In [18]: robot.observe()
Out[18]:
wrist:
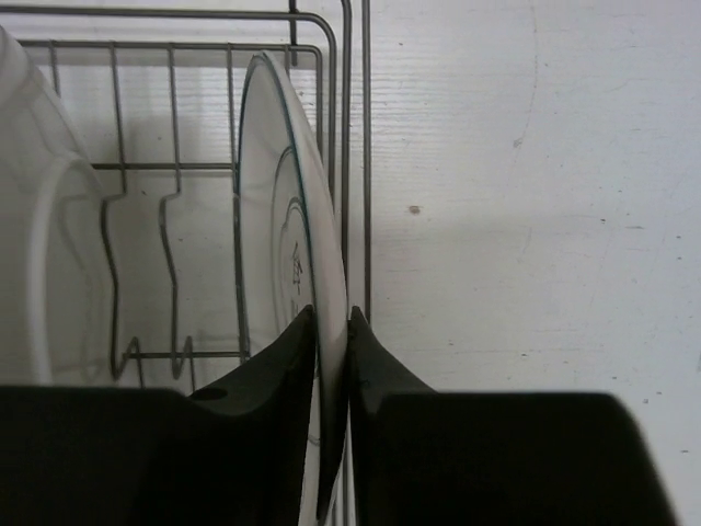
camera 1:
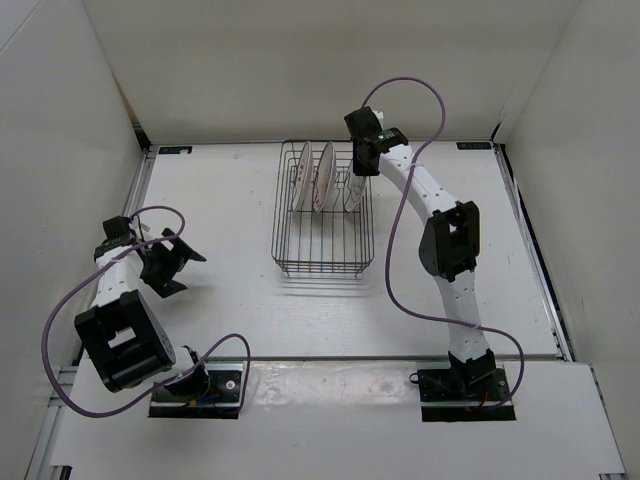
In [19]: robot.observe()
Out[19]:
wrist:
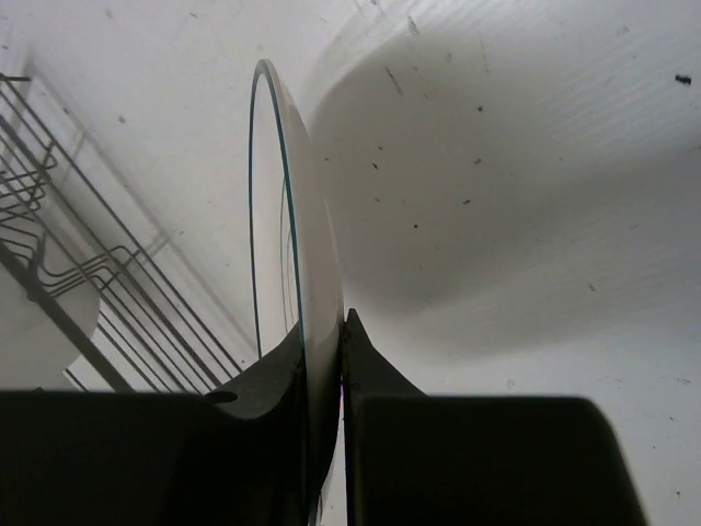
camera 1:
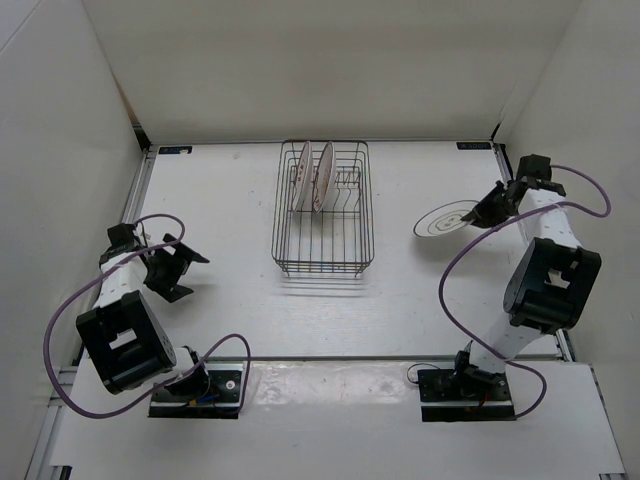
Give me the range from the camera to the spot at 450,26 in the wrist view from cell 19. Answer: It's about 0.179 m away.
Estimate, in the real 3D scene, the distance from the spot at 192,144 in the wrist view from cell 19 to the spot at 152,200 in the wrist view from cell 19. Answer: About 0.087 m, straight-line.
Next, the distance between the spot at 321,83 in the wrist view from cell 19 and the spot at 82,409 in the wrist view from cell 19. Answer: Close to 0.218 m.
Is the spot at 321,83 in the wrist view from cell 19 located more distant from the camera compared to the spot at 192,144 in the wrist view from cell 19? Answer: No
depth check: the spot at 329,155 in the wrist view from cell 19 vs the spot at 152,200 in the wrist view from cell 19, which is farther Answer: The spot at 152,200 in the wrist view from cell 19.
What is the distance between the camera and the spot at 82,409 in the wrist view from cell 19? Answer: 0.034 m, roughly.
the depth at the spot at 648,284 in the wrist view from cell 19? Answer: Depth: 0.194 m.
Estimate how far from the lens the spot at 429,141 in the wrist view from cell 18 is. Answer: About 0.256 m from the camera.
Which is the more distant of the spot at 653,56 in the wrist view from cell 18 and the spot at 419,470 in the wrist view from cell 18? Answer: The spot at 653,56 in the wrist view from cell 18 is further away.
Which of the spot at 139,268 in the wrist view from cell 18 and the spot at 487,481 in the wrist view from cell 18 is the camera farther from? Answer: The spot at 139,268 in the wrist view from cell 18 is the farther one.
